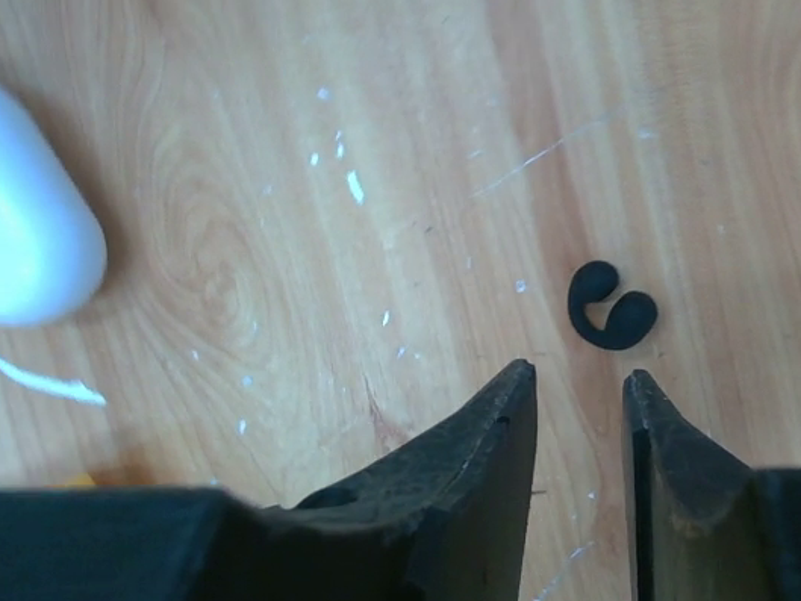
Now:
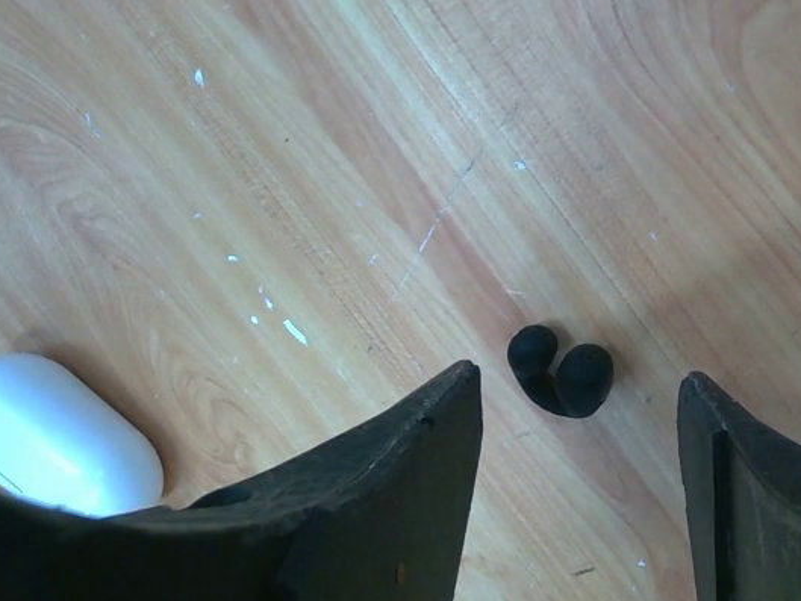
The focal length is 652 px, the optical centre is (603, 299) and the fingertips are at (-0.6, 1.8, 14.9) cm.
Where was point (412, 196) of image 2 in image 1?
[541, 116]
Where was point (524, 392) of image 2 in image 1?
[566, 314]
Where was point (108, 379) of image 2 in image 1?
[80, 148]
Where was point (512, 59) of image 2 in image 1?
[675, 54]
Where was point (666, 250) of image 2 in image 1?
[725, 243]
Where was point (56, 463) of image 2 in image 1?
[0, 211]
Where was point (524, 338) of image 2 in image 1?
[595, 270]
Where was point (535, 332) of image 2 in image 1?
[605, 267]
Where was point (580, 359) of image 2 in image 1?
[638, 300]
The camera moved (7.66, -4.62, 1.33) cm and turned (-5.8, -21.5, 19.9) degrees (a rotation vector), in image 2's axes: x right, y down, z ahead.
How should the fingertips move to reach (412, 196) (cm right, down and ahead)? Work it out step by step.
In image 1: (541, 116)
Lens distortion: small
Corrected for the turn = (541, 116) rotated by (5.8, 21.5, -19.9) degrees = (713, 30)
Parallax in x = 713 − 412 = 301 px
Pixels from centre = 713 − 603 = 110 px
Depth = (focal length × move right − pixels from centre × move ahead) ÷ parallax = (652 × 7.66 − 110 × 1.33) ÷ 301 = (4994.32 − 146.3) ÷ 301 = 4848.02 ÷ 301 = 16.1 cm
Right of the camera = (x − centre x) × depth ÷ focal length = (412 − 603) × 16.1 ÷ 652 = -4.7 cm
Down from the camera = (y − centre y) × depth ÷ focal length = (196 − 299) × 16.1 ÷ 652 = -2.5 cm
Offset = (right, down, depth) − fingertips = (-4.7, -2.5, 16.1) − (-0.6, 1.8, 14.9) = (-4.1, -4.3, 1.2) cm
Between the fingers? no
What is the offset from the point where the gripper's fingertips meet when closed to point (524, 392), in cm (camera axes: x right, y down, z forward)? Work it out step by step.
In image 1: (566, 314)
Lens distortion: small
Corrected for the turn = (566, 314) rotated by (5.8, 21.5, -19.9) degrees = (809, 216)
Parallax in x = 809 − 524 = 285 px
Pixels from centre = 809 − 603 = 206 px
Depth = (focal length × move right − pixels from centre × move ahead) ÷ parallax = (652 × 7.66 − 206 × 1.33) ÷ 285 = (4994.32 − 273.98) ÷ 285 = 4720.34 ÷ 285 = 16.6 cm
Right of the camera = (x − centre x) × depth ÷ focal length = (524 − 603) × 16.6 ÷ 652 = -2.0 cm
Down from the camera = (y − centre y) × depth ÷ focal length = (392 − 299) × 16.6 ÷ 652 = 2.4 cm
Offset = (right, down, depth) − fingertips = (-2.0, 2.4, 16.6) − (-0.6, 1.8, 14.9) = (-1.4, 0.6, 1.7) cm
Between the fingers? maybe
